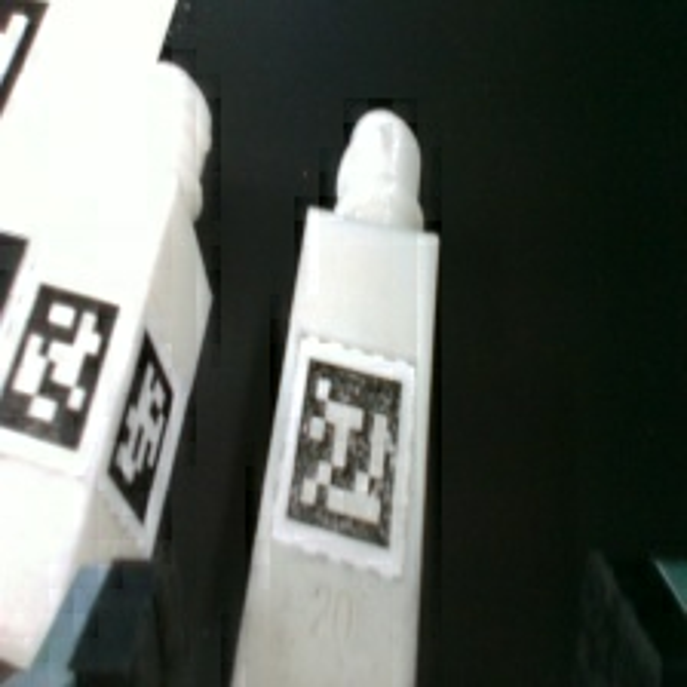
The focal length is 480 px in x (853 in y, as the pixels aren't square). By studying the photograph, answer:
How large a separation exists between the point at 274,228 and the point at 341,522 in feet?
0.239

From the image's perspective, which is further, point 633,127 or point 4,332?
point 633,127

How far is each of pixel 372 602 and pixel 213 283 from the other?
0.262 ft

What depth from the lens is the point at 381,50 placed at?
0.168 m

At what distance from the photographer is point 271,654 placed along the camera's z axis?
0.081 metres

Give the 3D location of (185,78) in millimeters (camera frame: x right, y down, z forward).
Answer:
(-46, -41, 138)

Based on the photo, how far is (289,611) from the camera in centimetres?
8.3

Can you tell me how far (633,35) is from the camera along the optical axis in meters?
0.167

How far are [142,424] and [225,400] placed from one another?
25mm

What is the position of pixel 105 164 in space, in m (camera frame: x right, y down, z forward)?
(-0.057, -0.023, 0.115)

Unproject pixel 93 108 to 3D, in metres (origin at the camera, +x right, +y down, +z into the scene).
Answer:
(-0.084, -0.043, 0.161)

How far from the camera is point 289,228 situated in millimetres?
146

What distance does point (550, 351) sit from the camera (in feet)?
0.434

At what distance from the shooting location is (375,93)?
0.531 ft

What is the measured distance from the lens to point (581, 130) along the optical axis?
0.155 meters

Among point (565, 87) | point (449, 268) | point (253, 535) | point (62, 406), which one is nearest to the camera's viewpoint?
point (62, 406)

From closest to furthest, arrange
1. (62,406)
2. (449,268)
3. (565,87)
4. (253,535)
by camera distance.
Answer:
(62,406), (253,535), (449,268), (565,87)

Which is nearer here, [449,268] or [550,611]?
[550,611]

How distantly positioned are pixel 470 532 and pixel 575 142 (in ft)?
0.270

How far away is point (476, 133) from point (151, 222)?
100 millimetres

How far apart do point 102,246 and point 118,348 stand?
0.63 inches

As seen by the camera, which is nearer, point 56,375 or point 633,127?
point 56,375

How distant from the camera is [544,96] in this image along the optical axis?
6.29 inches
